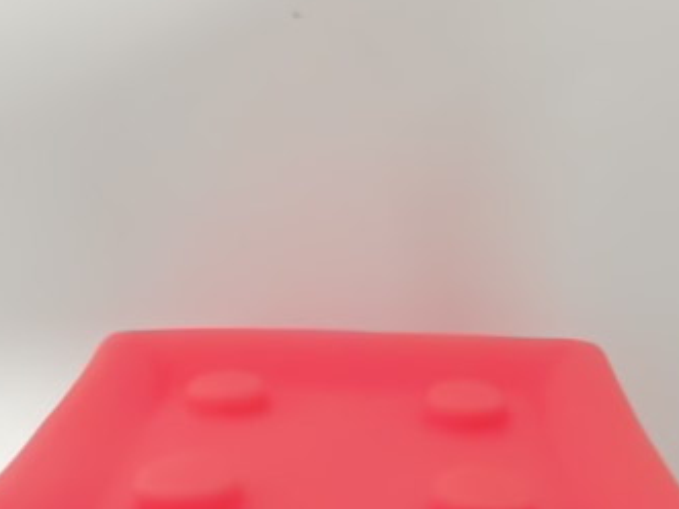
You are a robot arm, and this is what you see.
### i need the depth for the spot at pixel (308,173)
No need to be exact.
13 centimetres

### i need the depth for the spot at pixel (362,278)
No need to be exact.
13 centimetres

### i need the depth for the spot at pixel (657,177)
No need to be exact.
13 centimetres

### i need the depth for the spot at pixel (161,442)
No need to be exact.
9 centimetres

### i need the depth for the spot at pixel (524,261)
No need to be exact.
13 centimetres

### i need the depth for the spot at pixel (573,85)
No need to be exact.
13 centimetres

